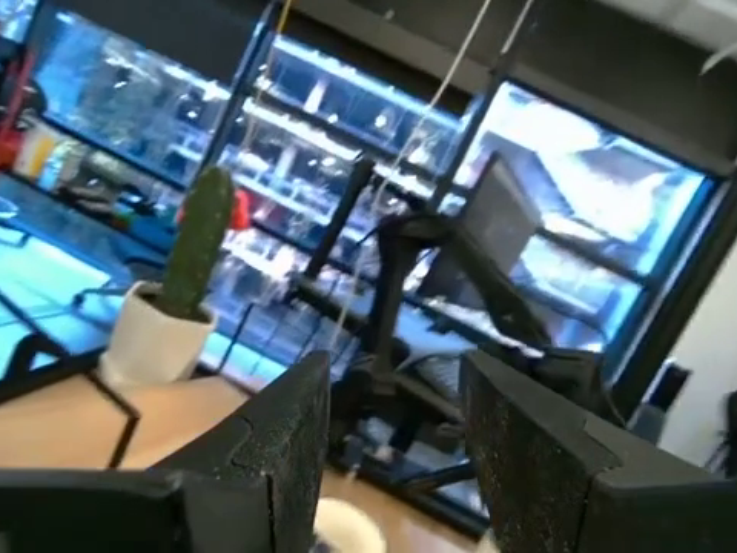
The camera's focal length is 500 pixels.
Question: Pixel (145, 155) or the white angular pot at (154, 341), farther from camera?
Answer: pixel (145, 155)

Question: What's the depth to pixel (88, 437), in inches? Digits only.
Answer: 19.8

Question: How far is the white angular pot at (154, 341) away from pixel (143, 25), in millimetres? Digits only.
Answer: 3527

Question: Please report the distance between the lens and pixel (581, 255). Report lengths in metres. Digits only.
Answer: 3.619

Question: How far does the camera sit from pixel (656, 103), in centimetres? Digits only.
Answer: 343.0

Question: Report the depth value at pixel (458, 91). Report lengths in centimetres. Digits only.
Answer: 349.5

